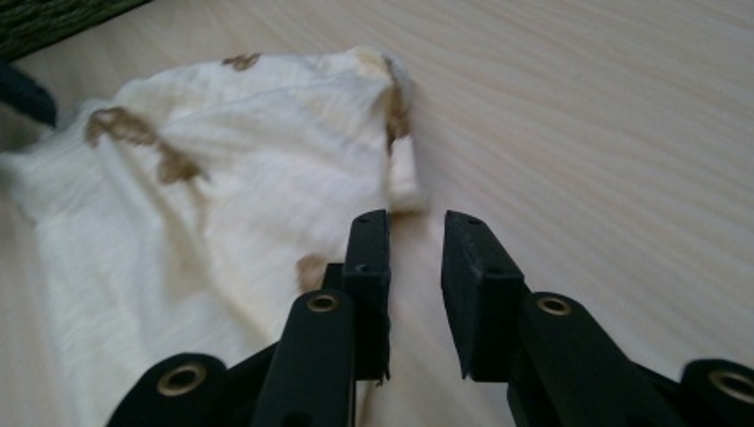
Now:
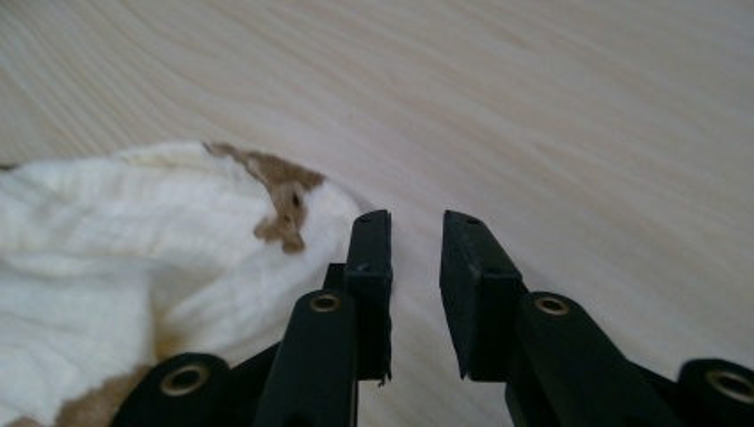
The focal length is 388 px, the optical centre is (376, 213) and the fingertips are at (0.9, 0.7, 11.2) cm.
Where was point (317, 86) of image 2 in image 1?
[543, 50]
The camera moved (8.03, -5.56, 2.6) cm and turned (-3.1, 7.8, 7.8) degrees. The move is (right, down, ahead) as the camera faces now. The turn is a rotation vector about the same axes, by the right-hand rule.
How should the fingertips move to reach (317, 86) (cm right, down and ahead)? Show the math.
Same point in image 1: (543, 50)
Lens distortion: small
With the camera's turn undone = (543, 50) rotated by (3.1, -7.8, -7.8) degrees = (463, 15)
Disparity in x = 463 − 317 = 146 px
Pixels from centre = 463 − 376 = 87 px
Depth = (focal length × move right − pixels from centre × move ahead) / disparity = (388 × 8.03 − 87 × 2.6) / 146 = (3115.64 − 226.2) / 146 = 2889.44 / 146 = 19.8 cm
Right of the camera = (x − centre x) × depth / focal length = (317 − 376) × 19.8 / 388 = -3.0 cm
Down from the camera = (y − centre y) × depth / focal length = (86 − 213) × 19.8 / 388 = -6.5 cm
From the fingertips = (right, down, depth) − fingertips = (-3.0, -6.5, 19.8) − (0.9, 0.7, 11.2) = (-3.9, -7.2, 8.6) cm
Between the fingers? no
